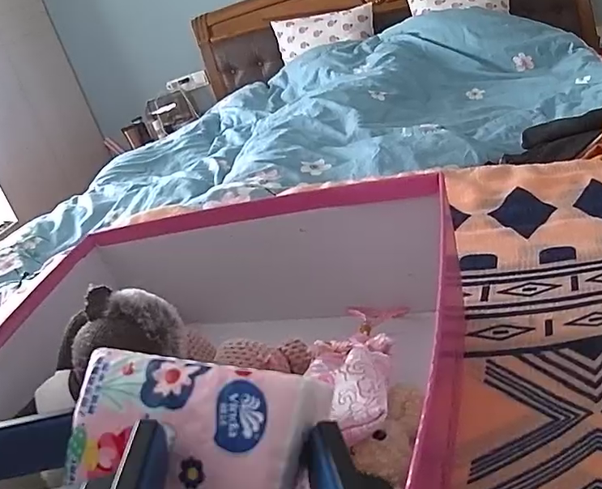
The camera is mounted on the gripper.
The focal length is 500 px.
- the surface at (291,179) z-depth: 86.6 centimeters.
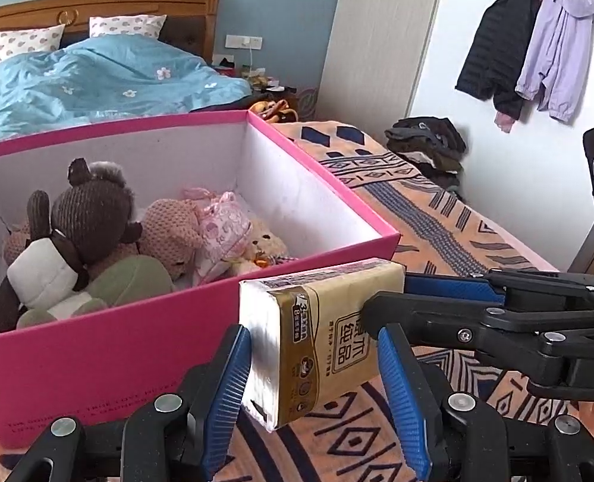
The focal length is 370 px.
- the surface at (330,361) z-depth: 12.8 centimeters.
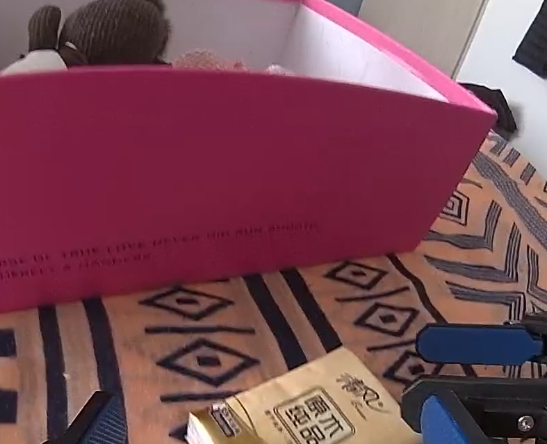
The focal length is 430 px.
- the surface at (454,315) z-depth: 23.8 centimeters.
